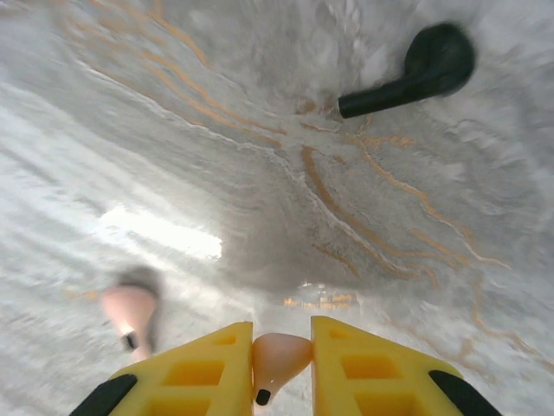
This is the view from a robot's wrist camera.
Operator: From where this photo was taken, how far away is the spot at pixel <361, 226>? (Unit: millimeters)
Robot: Approx. 100 millimeters.
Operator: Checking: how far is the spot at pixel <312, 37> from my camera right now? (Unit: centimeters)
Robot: Approx. 8.4 centimeters.
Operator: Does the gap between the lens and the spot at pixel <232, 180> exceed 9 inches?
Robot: No.
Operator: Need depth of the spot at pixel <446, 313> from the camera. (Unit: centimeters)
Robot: Approx. 10.9 centimeters.
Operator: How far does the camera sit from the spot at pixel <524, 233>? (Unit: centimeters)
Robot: Approx. 9.9 centimeters.
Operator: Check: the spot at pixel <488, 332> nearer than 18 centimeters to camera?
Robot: Yes.
